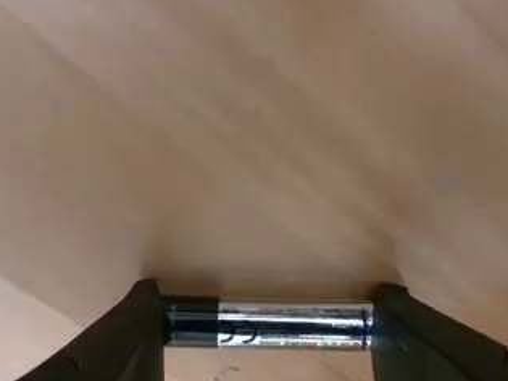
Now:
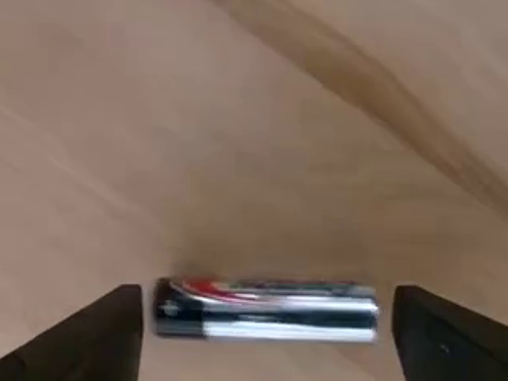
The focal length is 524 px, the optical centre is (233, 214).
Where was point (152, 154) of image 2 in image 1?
out of view
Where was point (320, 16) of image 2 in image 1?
out of view
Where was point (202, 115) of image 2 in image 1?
out of view
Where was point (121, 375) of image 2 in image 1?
on the gripper
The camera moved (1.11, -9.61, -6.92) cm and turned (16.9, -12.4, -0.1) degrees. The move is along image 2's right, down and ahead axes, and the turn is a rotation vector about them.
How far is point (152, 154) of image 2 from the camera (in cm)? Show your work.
Same point in image 1: out of view, so can't triangulate
Depth by eye: about 12.1 cm
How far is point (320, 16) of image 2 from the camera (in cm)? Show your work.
Same point in image 1: out of view, so can't triangulate
Depth by eye: about 10.8 cm
